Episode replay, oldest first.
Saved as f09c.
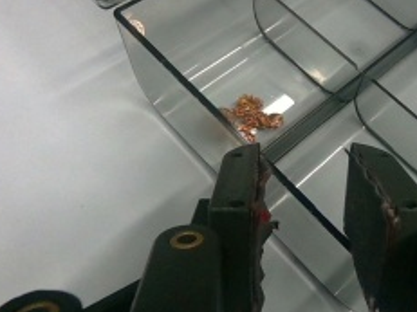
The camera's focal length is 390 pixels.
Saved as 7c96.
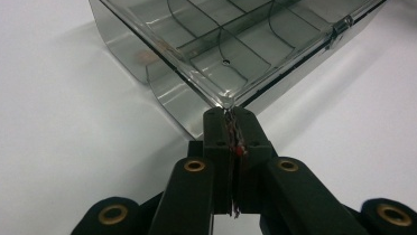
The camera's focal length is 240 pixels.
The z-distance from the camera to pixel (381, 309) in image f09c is 7.3 centimeters.
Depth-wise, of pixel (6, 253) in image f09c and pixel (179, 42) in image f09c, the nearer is pixel (6, 253) in image f09c.
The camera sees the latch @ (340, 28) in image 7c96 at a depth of 14.6 centimeters.
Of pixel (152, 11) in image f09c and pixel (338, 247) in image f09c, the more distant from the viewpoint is pixel (152, 11) in image f09c.
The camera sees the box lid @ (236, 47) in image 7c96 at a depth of 19.1 centimeters.
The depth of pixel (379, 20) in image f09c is 18.3 centimeters.
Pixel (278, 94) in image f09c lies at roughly 16.5 centimeters from the camera.
